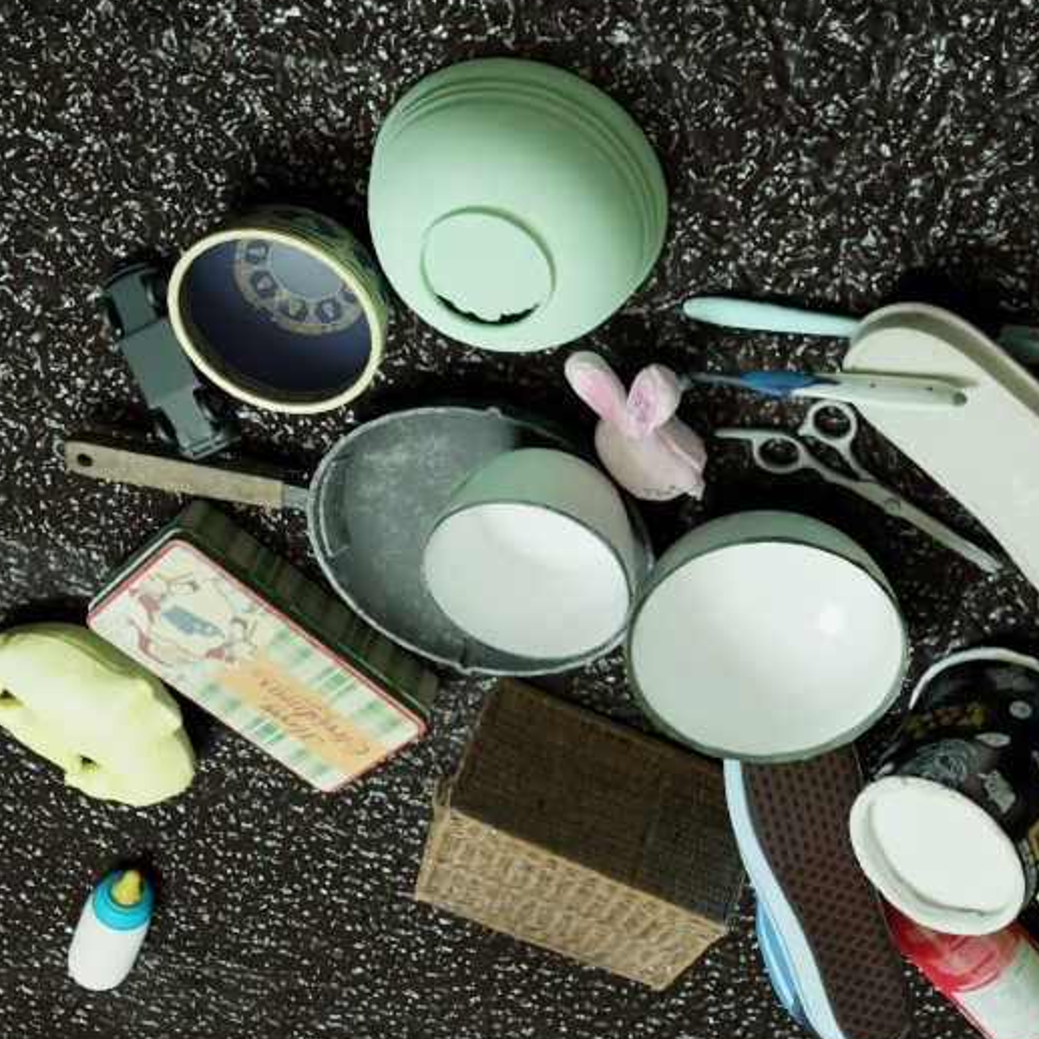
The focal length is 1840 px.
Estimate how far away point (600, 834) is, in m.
1.109
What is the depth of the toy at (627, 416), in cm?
96.6
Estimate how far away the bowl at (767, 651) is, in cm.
102.0
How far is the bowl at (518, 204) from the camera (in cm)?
89.4
